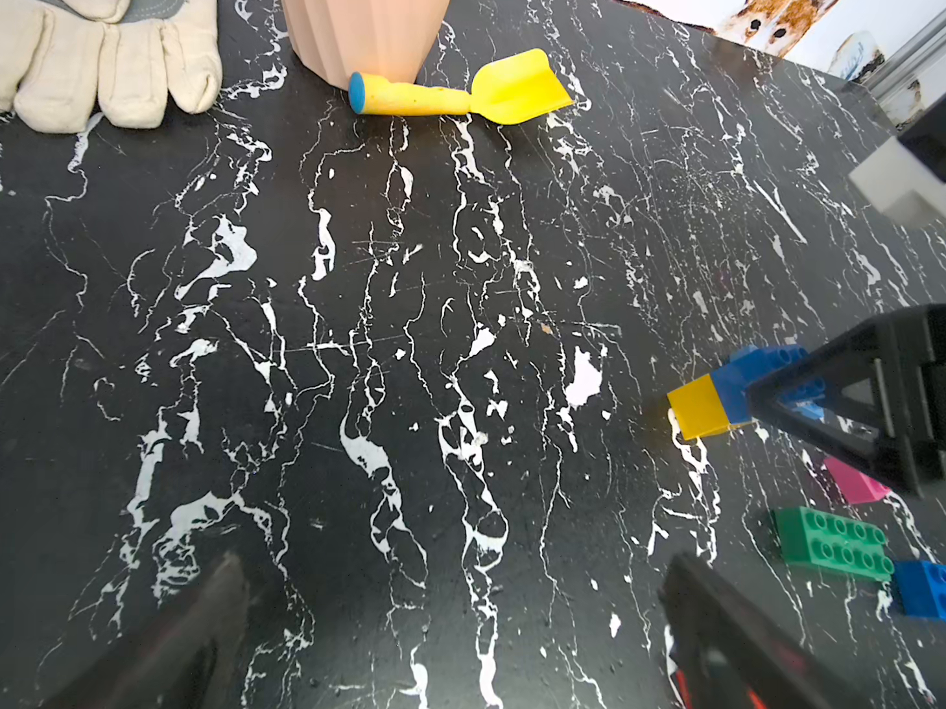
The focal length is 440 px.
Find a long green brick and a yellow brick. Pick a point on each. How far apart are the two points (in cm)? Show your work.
Long green brick: pixel (828, 542), depth ≈ 27.4 cm
Yellow brick: pixel (694, 401), depth ≈ 28.6 cm
Gap in the image plane ≈ 11.3 cm
Depth gap = 28.6 - 27.4 = 1.2 cm
Distance = sqrt(gap in the image plane^2 + depth gap^2) = sqrt(11.3^2 + 1.2^2) = 11.4 cm
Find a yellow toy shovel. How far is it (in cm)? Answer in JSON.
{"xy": [517, 88], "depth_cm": 39.0}
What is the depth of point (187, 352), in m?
0.226
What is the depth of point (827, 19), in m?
0.629
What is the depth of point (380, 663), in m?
0.194
